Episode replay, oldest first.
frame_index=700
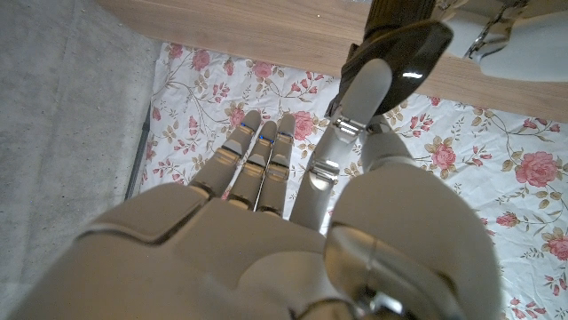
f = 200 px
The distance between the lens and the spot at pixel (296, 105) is 0.575 m.
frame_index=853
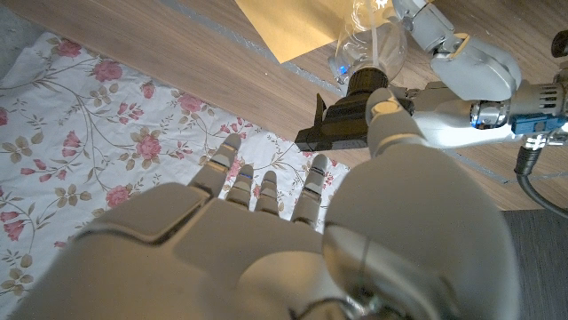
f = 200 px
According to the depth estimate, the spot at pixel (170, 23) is 0.361 m from the camera.
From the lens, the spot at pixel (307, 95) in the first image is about 0.569 m away.
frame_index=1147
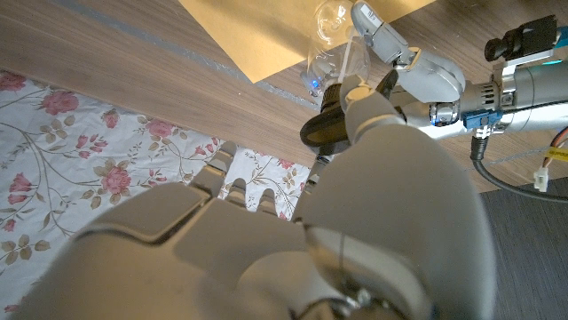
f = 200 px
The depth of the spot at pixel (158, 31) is 0.309 m.
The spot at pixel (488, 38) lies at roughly 0.264 m from the camera.
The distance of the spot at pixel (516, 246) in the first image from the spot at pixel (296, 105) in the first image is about 0.645 m.
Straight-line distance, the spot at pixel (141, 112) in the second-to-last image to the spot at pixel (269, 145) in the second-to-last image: 0.349 m.
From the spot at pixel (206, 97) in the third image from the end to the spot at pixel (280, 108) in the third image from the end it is 0.243 m.
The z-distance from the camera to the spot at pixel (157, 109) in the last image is 0.490 m.
